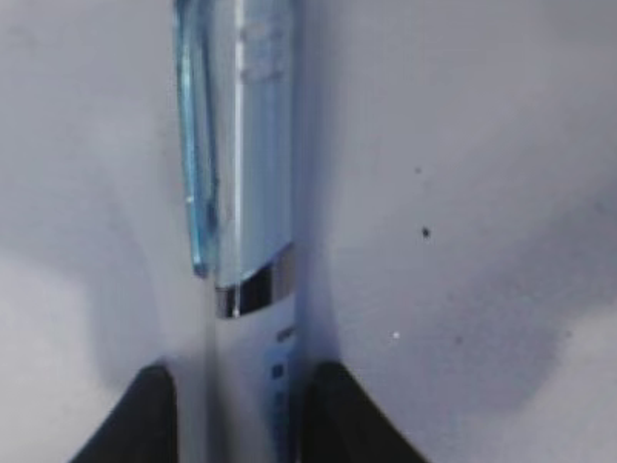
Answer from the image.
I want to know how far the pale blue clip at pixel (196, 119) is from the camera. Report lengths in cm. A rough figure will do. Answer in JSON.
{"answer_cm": 10}
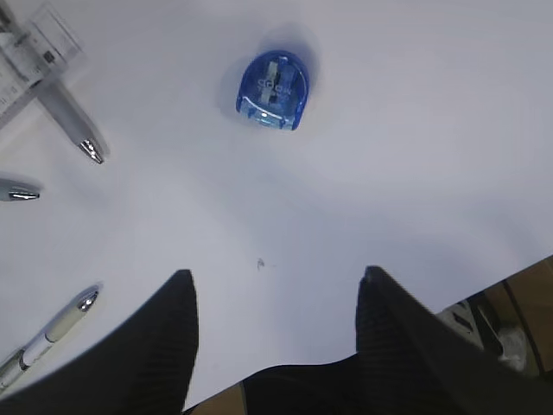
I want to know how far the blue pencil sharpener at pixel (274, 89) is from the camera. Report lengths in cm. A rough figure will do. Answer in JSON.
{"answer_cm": 22}
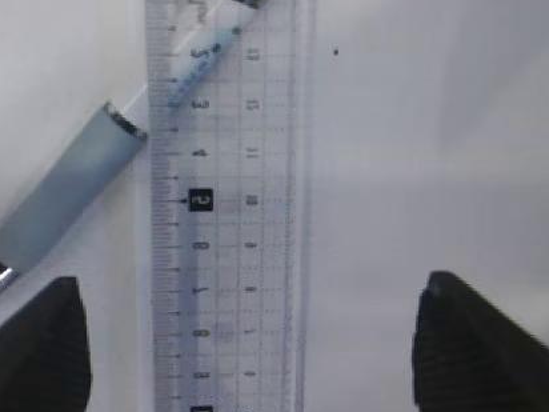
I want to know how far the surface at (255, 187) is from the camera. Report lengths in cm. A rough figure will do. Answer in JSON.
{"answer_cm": 14}
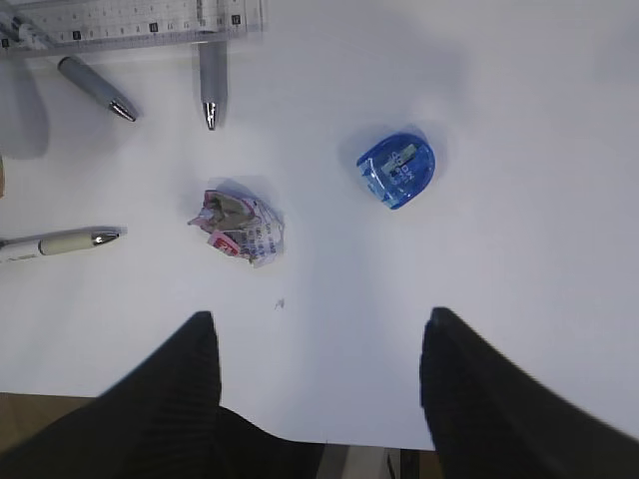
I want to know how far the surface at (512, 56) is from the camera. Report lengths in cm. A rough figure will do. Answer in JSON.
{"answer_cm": 27}
